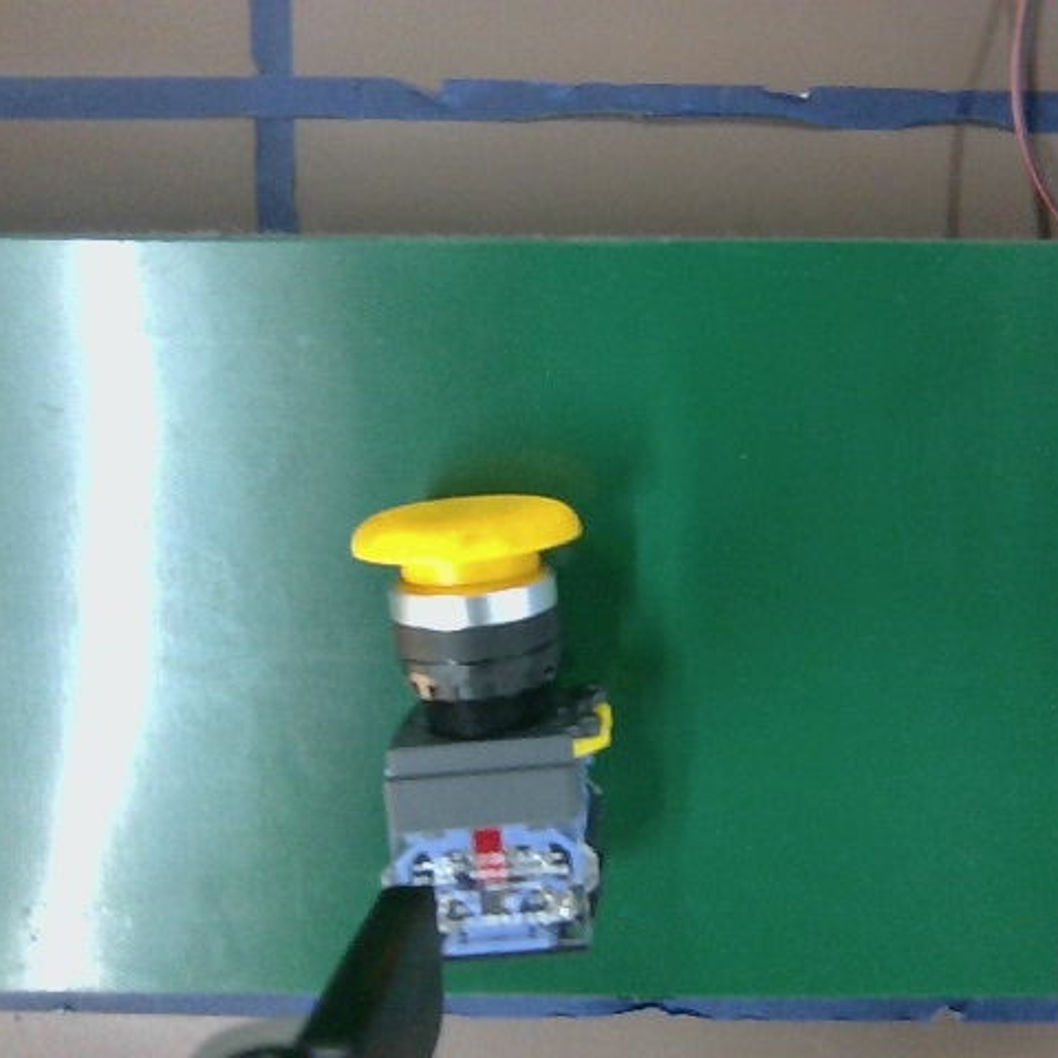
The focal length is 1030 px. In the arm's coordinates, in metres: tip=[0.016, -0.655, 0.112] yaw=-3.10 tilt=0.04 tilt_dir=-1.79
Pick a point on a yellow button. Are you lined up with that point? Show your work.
Yellow button: pixel (474, 728)
Spot straight below the gripper: (725, 800)
Error right in the picture ≈ -0.044 m
Error up in the picture ≈ 0.024 m
Picture right, in the arm's axes = (cos(yaw), sin(yaw)) = (cos(-3.10), sin(-3.10)) = (-0.999, -0.042)
Picture up, in the arm's axes = (-sin(yaw), cos(yaw)) = (0.042, -0.999)
Move = error right × picture right + error up × picture up = -0.044 × (-0.999, -0.042) + 0.024 × (0.042, -0.999) = (0.045, -0.022) m
New position = tip + move = (0.016, -0.655) + (0.045, -0.022) = (0.061, -0.677) m
Length of the move = √(0.045² + (-0.022)²) = 0.050 m
Lined up (within 0.02 m)? 0.050 ≥ 0.02, so no
